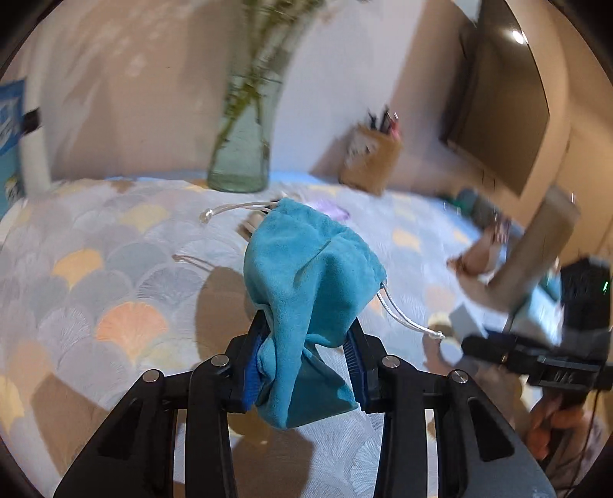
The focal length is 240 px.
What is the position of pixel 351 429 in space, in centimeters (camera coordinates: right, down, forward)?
(2.9, 10.6, 11.4)

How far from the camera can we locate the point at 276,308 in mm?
98

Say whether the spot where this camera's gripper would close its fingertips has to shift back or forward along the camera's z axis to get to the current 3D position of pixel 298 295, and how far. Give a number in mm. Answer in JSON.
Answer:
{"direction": "back", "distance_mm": 30}

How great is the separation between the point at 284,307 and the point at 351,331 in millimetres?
33

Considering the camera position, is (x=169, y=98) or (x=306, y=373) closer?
(x=306, y=373)

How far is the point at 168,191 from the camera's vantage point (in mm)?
250

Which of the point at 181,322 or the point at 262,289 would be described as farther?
the point at 181,322

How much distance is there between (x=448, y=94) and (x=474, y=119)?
10.5cm

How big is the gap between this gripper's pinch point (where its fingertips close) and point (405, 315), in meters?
0.12

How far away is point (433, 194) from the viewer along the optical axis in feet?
2.07

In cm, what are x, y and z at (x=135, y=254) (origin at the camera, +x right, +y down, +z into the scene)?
(-14.6, -0.1, 16.6)

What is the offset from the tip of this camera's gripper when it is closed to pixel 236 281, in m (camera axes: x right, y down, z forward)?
(-0.053, -0.015, 0.050)

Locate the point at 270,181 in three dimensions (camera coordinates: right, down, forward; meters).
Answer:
(-0.052, -0.114, 0.346)

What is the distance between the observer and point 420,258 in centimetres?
28.5

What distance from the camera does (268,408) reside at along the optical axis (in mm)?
88

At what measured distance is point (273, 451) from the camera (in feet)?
0.31

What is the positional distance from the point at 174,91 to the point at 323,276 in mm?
329

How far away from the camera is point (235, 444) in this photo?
92mm

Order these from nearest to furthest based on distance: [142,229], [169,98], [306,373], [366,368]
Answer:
1. [366,368]
2. [306,373]
3. [142,229]
4. [169,98]

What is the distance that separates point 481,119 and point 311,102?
400 mm

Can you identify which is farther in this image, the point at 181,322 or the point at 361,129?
the point at 361,129

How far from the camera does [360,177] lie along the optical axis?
1.276ft

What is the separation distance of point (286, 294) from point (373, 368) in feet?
0.16

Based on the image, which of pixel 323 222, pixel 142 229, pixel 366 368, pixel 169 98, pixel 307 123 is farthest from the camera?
pixel 307 123

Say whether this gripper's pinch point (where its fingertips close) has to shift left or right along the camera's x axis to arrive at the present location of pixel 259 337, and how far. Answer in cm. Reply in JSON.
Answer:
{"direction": "left", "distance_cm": 1.9}

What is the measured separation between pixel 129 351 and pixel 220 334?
6.5 centimetres

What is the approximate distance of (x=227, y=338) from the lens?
0.465 feet
